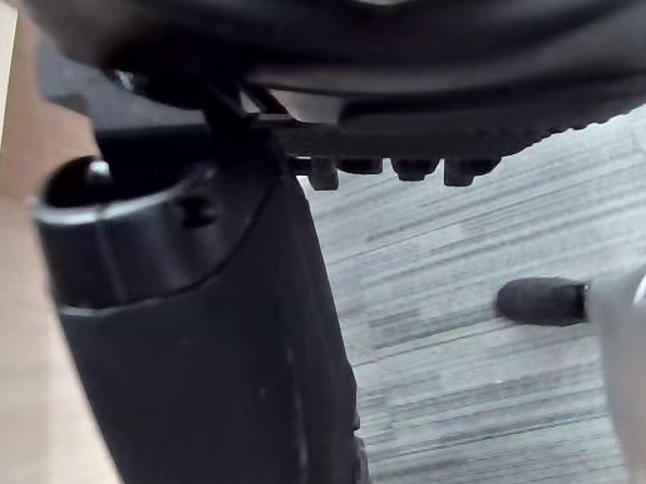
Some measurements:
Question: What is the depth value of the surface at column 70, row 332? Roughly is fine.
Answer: ~55 mm

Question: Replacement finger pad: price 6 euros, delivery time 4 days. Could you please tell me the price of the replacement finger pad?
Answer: The replacement finger pad costs 6 euros.

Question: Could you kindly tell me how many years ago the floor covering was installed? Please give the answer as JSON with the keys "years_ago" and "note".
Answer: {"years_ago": null, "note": "The photo can't show when the floor covering was installed."}

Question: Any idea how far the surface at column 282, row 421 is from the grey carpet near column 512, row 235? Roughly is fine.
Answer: ~587 mm

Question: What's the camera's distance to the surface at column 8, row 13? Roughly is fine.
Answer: ~374 mm

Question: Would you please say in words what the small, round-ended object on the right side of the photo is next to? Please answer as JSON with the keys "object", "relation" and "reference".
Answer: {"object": "small round-ended object", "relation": "next to", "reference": "pale, blurry object at the right edge"}

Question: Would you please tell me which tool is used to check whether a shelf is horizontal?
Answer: A spirit level.

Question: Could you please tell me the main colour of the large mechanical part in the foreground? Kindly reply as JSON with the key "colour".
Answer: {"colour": "black"}

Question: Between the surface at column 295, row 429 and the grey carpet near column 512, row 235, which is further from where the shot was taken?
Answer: the grey carpet near column 512, row 235

